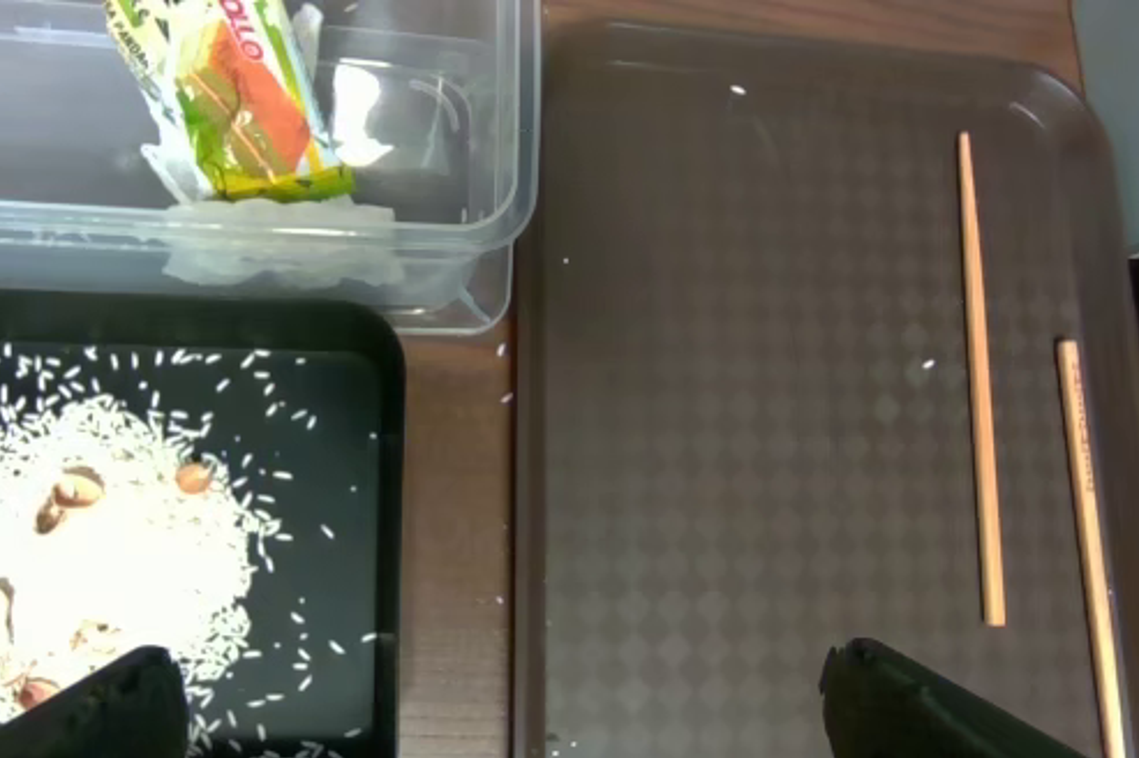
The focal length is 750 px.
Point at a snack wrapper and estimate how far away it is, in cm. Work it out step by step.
Pixel: (229, 93)
Edge pixels: (159, 123), (302, 68)
Size in pixels = √((302 − 159)² + (123 − 68)²) = 153 px
Physical size ≈ 5.4 cm
Depth = focal length × physical size / size in pixels = 750 × 5.4 / 153 = 26.5 cm
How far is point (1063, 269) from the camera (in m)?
0.371
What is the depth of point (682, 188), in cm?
35.3
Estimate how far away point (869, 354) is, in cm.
35.1
